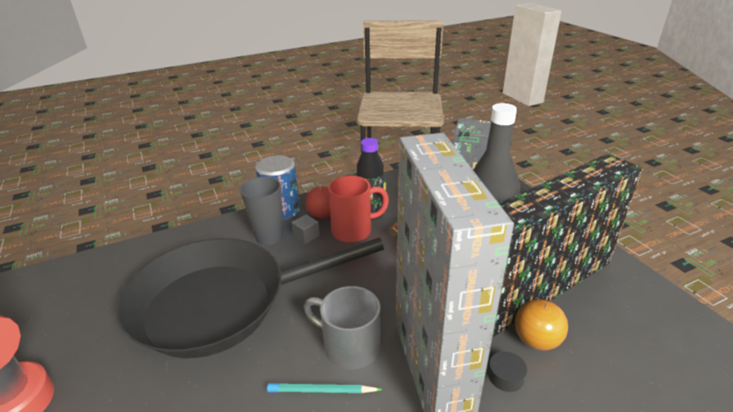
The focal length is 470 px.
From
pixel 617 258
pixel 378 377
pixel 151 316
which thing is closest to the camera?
pixel 378 377

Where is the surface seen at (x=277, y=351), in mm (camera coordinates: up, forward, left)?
(-206, 670, 126)

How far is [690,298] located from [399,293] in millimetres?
470

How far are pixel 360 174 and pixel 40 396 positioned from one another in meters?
0.573

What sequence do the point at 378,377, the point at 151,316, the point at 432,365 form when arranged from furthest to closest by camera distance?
the point at 151,316 → the point at 378,377 → the point at 432,365

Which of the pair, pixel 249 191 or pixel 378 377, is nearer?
pixel 378 377

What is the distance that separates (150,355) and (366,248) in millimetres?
346

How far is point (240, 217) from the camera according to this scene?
94.3cm

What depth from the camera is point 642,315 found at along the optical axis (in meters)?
0.710

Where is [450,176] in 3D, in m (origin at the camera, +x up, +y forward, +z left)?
(0.029, 0.458, -0.081)

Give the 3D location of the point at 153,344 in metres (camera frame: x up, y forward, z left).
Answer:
(-0.198, 0.675, 0.305)

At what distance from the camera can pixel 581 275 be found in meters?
0.760

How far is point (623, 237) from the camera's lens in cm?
229.6

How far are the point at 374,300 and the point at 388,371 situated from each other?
9.7 centimetres

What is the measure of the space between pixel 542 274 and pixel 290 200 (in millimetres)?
477

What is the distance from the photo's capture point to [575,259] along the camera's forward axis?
718mm

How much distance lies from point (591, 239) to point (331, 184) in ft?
1.441

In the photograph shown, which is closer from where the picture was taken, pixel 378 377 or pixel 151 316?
pixel 378 377

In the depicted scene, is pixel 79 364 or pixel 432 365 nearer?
pixel 432 365

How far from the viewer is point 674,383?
0.613m

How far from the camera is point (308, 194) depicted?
0.910 m

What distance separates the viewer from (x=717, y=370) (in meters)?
0.627

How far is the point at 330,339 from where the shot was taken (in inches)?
24.54
